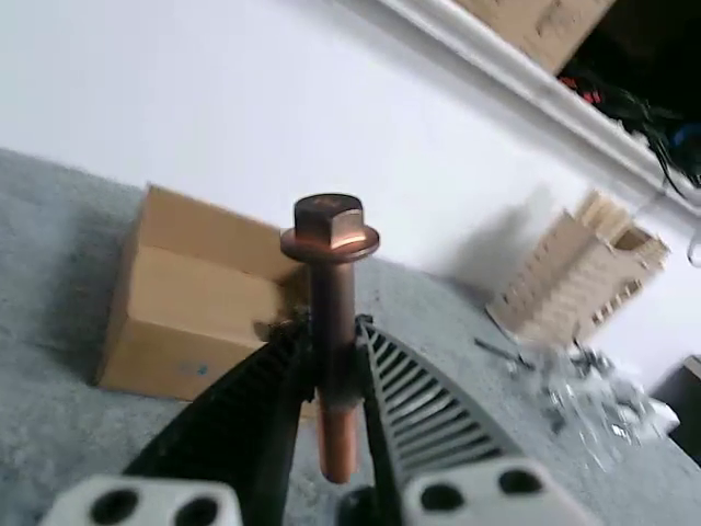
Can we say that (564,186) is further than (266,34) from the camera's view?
Yes

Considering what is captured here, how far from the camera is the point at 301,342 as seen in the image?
116mm

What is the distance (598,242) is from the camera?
0.545 meters

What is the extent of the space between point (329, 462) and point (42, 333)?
0.682 feet

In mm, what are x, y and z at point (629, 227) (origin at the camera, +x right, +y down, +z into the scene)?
(345, -43, 615)

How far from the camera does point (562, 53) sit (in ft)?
1.762

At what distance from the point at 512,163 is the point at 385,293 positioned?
222mm

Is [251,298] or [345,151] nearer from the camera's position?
[251,298]

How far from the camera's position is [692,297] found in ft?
2.800

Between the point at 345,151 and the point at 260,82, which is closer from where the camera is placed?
the point at 260,82

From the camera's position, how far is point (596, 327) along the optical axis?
2.102 feet

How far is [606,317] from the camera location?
0.634m

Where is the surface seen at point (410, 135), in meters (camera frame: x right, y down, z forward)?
(0.061, -0.132, 0.511)

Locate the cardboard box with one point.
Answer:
(186, 318)

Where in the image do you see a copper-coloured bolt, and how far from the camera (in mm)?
(332, 301), 107 mm

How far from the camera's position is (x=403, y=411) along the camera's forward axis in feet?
0.317

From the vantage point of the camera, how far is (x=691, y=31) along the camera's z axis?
27.87 inches

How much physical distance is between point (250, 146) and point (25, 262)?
219mm

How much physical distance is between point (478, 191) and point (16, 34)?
464 millimetres
